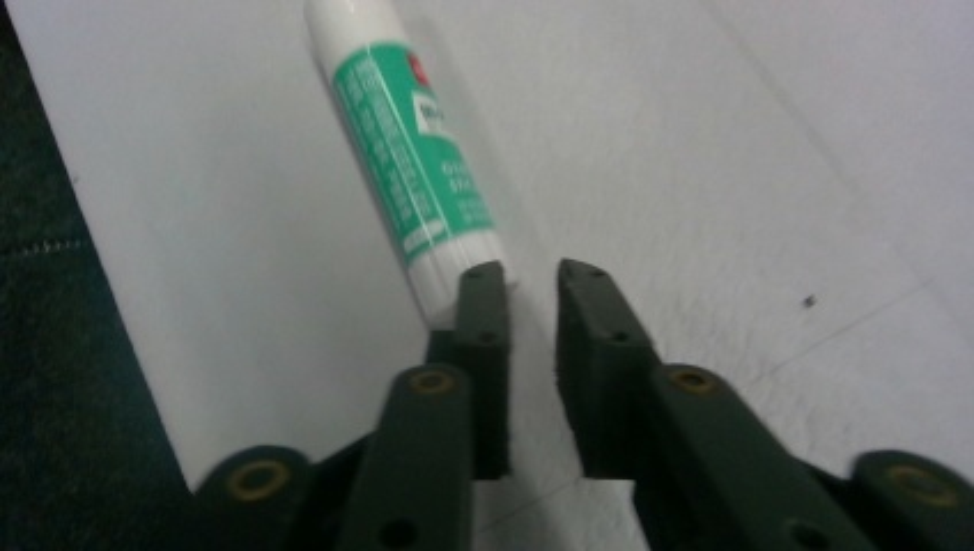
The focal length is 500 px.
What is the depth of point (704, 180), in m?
0.14
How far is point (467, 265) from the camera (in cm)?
11.0
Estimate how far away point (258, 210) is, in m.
0.15
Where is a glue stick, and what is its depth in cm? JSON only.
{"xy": [430, 203], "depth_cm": 11.3}
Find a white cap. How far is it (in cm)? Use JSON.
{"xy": [350, 24], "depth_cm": 12.3}
